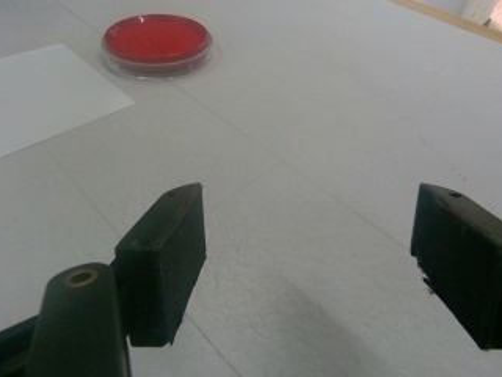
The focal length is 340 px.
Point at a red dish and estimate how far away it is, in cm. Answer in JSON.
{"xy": [156, 43], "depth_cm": 25.1}
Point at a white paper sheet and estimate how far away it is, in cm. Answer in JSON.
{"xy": [30, 95], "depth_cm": 21.6}
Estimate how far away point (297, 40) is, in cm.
30.5
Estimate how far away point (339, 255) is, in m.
0.157
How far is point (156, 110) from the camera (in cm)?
21.7
